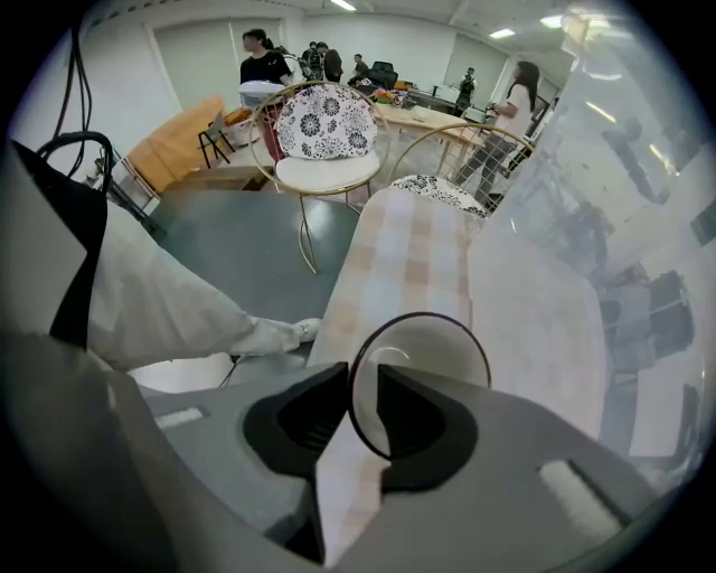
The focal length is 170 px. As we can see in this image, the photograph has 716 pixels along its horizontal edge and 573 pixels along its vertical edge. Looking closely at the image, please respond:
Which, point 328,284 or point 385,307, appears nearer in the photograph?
point 385,307

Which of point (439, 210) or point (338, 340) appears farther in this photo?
point (439, 210)

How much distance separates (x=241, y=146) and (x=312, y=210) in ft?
9.404

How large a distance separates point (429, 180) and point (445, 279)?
1.619 ft

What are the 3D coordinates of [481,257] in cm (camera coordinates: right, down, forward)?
(17.6, -3.5, 21.8)

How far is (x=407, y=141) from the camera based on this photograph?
2.150 metres

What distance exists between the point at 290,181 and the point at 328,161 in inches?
7.89

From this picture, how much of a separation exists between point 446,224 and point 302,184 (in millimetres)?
509

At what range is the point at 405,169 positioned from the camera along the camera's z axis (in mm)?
1858

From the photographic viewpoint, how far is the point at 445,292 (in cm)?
19.5

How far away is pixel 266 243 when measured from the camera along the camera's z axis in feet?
3.231

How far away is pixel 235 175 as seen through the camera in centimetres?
145.5

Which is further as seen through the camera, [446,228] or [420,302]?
[446,228]

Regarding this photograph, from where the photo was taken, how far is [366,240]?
21.4 cm

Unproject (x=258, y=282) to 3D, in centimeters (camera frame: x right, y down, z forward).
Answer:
(-59.6, 0.6, 88.4)

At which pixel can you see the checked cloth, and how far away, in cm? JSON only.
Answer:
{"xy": [408, 242], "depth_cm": 21.9}

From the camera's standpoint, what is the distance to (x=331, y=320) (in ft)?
0.561

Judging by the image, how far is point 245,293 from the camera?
0.853 m
